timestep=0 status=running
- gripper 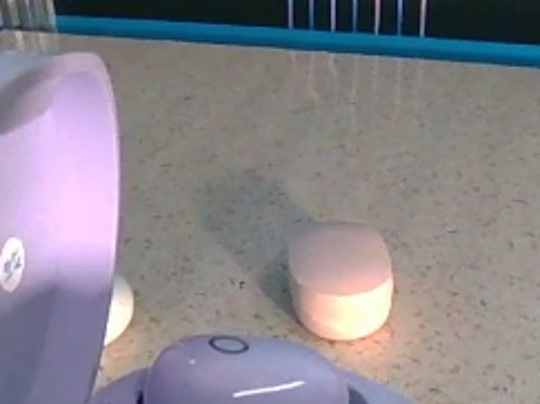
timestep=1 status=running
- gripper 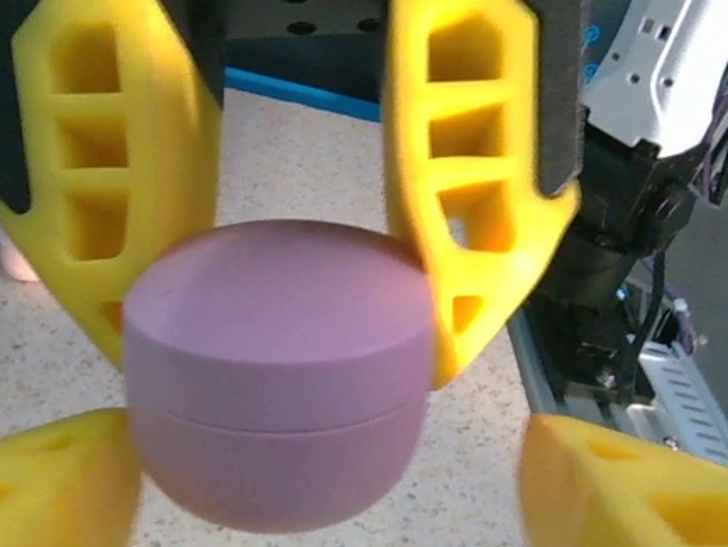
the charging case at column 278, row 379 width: 3.7 cm
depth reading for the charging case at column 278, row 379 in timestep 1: 7.1 cm
